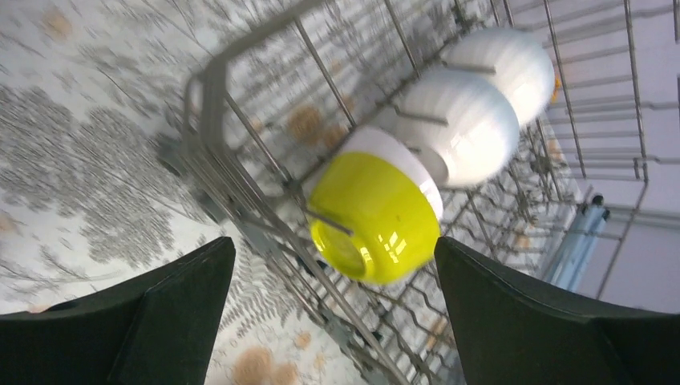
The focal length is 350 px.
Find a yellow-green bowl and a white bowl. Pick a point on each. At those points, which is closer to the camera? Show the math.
Yellow-green bowl: pixel (366, 196), depth ~ 23.7 cm
White bowl: pixel (463, 150), depth ~ 28.0 cm
Depths: 23.7 < 28.0
Answer: yellow-green bowl
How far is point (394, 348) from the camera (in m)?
0.454
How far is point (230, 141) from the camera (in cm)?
29.2
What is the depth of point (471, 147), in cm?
28.0
